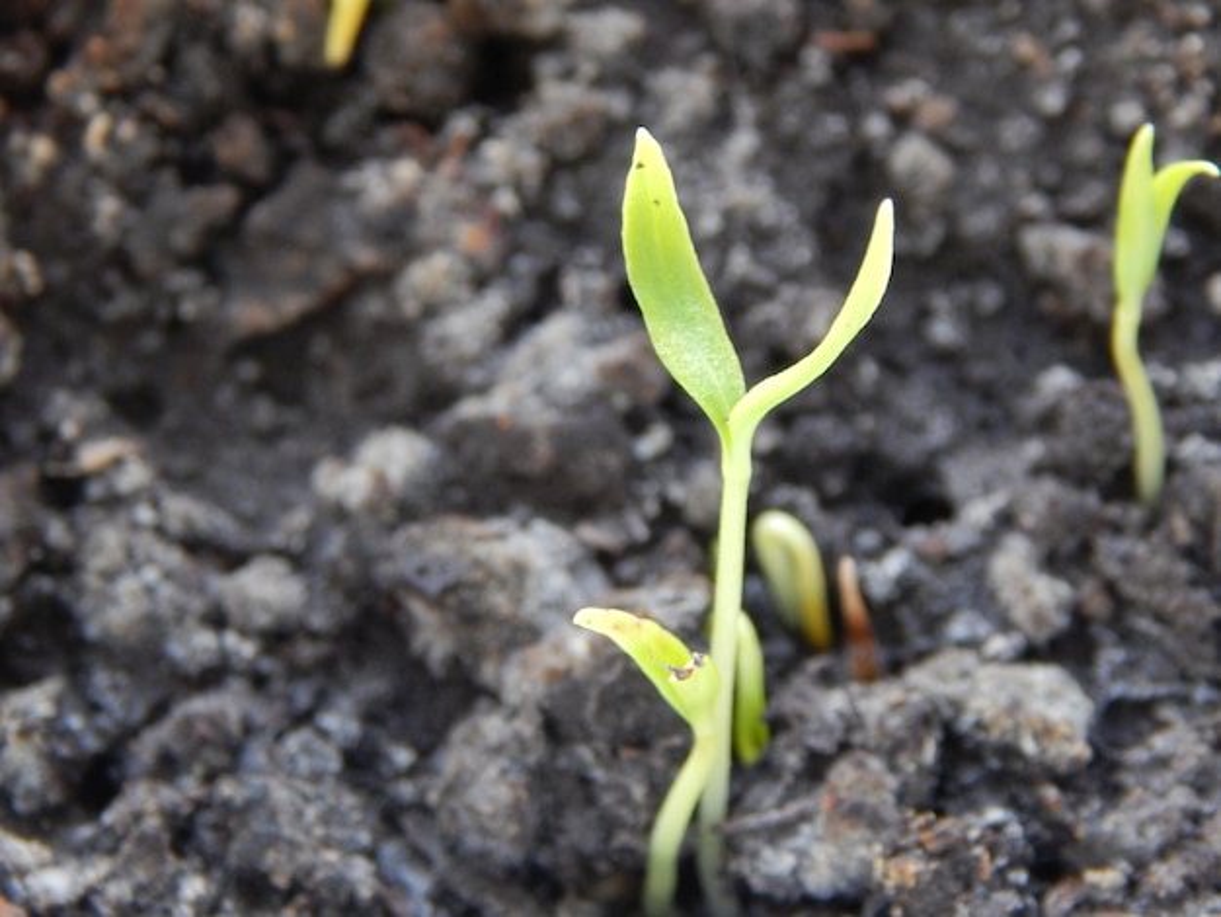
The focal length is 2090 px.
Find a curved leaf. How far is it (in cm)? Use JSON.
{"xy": [662, 662], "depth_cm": 13.4}
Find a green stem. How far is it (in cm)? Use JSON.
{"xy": [1140, 404], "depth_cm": 16.0}
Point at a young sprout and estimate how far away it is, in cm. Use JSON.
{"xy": [1134, 285], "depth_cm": 15.5}
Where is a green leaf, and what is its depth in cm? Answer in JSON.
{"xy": [677, 287], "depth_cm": 13.3}
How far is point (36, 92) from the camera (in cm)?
17.6
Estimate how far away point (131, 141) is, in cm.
17.4
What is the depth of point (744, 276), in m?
0.171
